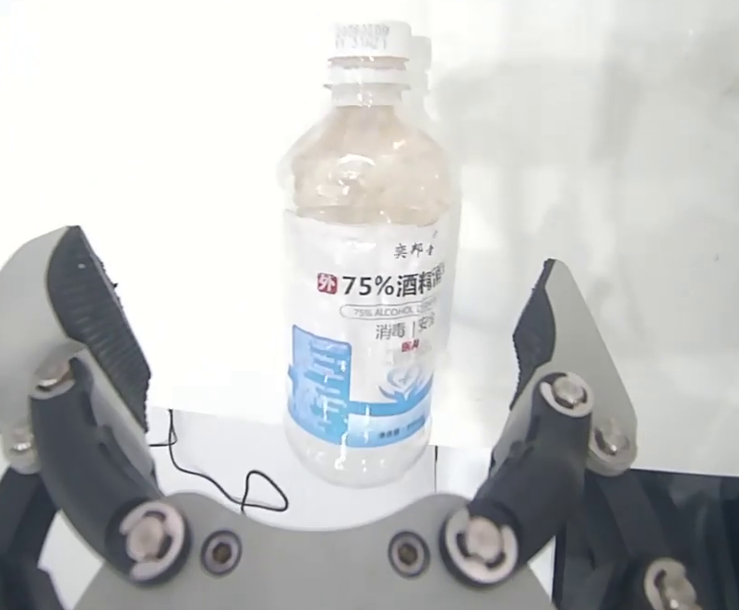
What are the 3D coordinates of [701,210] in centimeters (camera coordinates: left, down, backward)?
(-13.3, -3.7, -18.2)

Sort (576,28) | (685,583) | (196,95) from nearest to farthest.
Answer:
(685,583)
(576,28)
(196,95)

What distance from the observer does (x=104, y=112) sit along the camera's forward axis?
207mm

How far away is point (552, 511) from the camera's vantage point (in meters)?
0.07

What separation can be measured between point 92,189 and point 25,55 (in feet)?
0.26

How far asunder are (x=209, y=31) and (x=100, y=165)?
0.10 metres

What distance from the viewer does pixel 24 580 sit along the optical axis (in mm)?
68

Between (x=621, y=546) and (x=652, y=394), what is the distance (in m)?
0.18

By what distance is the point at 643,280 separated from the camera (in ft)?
0.66

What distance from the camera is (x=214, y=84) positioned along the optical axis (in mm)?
192

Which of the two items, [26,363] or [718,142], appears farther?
[718,142]

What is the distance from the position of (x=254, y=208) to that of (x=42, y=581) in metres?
0.18

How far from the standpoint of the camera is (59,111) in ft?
0.69

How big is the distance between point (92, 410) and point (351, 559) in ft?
0.17

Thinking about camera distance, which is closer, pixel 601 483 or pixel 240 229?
pixel 601 483

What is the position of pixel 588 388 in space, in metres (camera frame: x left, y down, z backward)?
(-0.040, 0.015, -0.088)

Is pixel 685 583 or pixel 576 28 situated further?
pixel 576 28

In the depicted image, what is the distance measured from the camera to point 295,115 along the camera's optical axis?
192 millimetres

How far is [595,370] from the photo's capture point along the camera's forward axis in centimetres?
9.8

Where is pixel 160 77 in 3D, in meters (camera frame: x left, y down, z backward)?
(0.102, -0.111, -0.193)

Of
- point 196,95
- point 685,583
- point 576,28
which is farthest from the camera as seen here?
point 196,95

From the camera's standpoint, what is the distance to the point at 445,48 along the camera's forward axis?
0.565 feet

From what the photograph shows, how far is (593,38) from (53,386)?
203 mm
